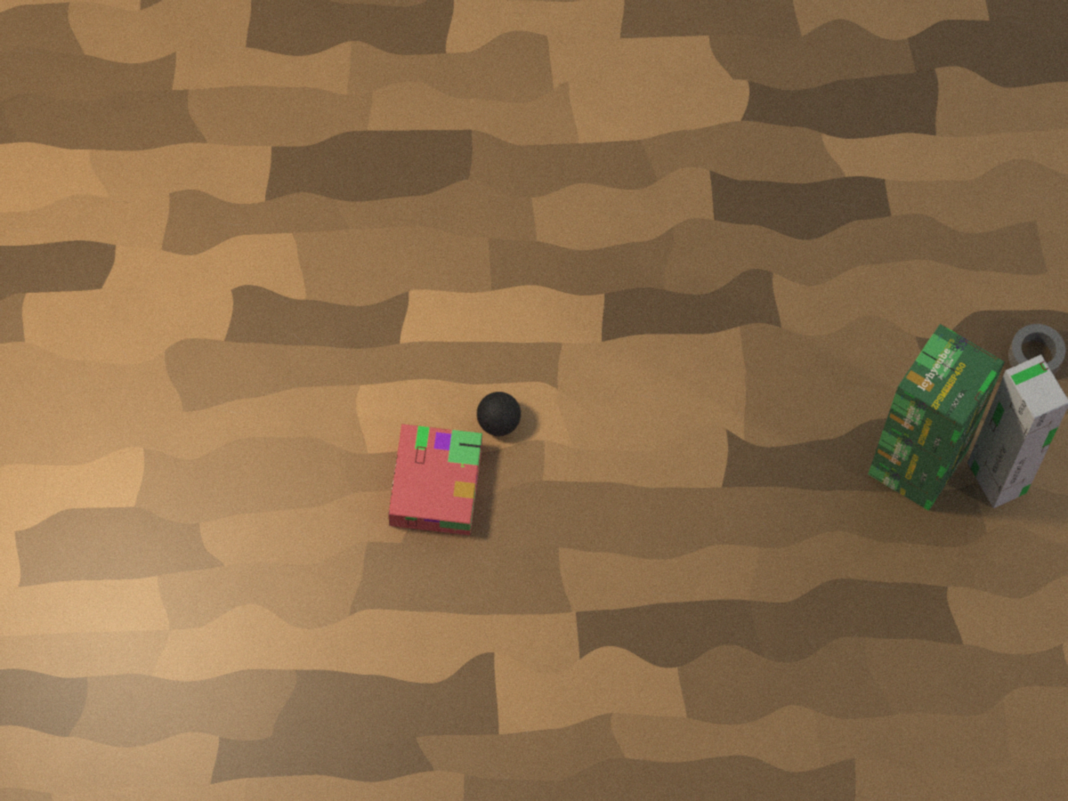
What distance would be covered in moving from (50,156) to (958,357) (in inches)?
34.21

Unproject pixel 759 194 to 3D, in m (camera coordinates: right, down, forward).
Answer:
(0.209, -0.191, 2.703)

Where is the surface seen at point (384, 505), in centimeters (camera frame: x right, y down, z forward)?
(-13.2, 9.2, 257.1)

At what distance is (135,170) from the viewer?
269.8 centimetres

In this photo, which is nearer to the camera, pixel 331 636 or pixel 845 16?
pixel 331 636

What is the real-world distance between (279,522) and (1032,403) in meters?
0.663

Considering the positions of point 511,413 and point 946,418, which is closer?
point 946,418

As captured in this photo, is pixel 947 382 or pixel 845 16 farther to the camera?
pixel 845 16

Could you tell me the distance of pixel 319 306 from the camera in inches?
104.20

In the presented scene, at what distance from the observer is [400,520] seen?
8.353 feet

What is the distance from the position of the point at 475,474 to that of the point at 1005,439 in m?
0.459

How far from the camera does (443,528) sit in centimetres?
255.2

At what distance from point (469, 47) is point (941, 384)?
0.616 m

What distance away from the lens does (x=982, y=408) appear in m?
2.485

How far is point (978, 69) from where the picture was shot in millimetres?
2762

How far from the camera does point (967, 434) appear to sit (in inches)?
98.47

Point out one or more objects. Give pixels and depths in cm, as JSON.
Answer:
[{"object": "ball", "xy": [498, 414], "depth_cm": 256.7}]

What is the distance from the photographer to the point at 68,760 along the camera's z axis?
2.471 metres
